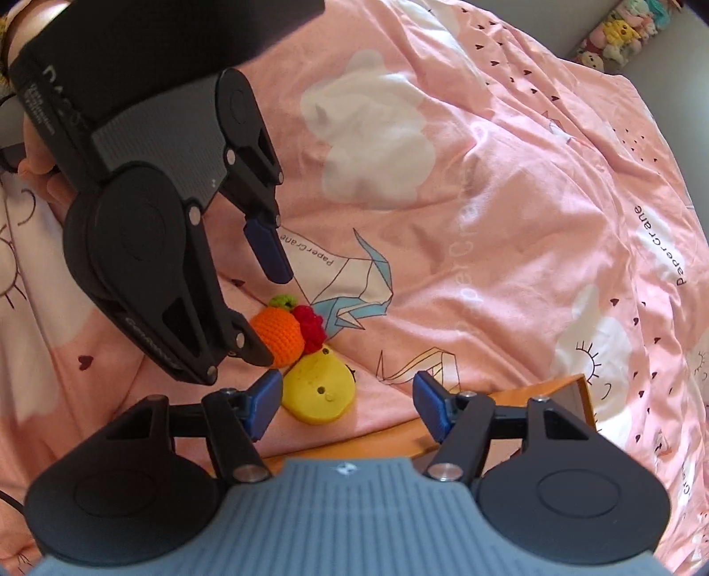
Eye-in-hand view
Query: How far away does the point at 517,177 sit from the point where this was shot?
A) 27.1 cm
B) 44.3 cm
Result: A
Query: So how far is the point at 574,379 from the point at 87,204?
A) 25.9 cm
B) 78.1 cm
C) 45.0 cm
Result: A
Query: How far is the point at 527,436 from me, looking through this camera?
A) 6.6 cm
B) 10.0 cm
Result: A
Query: The point at 578,168 or the point at 574,379, which one's closer?
A) the point at 578,168
B) the point at 574,379
Result: B
Query: If I'm looking through this camera, how far away is the point at 604,121?
A) 100.8 cm
B) 23.1 cm
C) 48.2 cm
Result: C
Query: Where along the depth axis is the point at 87,204, counting from the camera?
A) 6.7 cm
B) 3.7 cm
Result: A
Query: What depth would a depth sensor at the camera report for the point at 120,435?
A) 6.2 cm
B) 1.4 cm
C) 0.7 cm
D) 2.9 cm
Result: A
